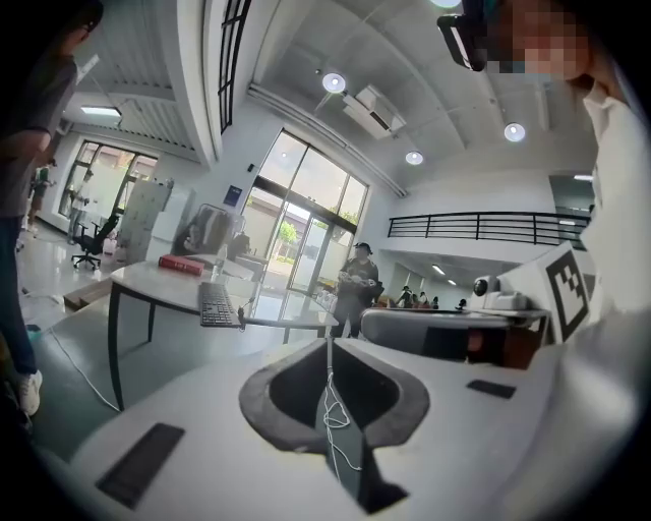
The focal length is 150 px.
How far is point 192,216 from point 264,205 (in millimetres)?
1815

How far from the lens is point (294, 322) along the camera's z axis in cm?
70.7

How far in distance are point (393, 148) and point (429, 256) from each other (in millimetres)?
3889

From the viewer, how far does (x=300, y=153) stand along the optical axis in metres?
4.117

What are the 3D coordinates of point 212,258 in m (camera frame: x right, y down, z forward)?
(-1.990, -0.044, 2.288)

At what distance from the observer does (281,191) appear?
395.5cm

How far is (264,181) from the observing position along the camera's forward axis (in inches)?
145.66

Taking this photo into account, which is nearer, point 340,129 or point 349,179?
point 340,129

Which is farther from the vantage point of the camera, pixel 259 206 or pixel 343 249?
pixel 343 249

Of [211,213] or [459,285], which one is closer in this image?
[211,213]

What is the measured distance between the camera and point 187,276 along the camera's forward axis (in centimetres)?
70.6

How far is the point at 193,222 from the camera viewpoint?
2545 mm

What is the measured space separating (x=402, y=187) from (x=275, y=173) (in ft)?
15.430

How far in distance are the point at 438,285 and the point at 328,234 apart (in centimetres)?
523.6

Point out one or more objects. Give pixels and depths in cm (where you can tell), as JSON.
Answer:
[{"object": "round white table", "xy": [153, 286]}, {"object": "black keyboard", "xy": [217, 303], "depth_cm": 53.5}]

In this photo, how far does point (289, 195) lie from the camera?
406.2cm

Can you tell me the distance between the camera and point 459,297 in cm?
492.2

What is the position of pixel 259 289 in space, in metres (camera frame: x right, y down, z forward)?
(-0.489, 0.203, 1.049)
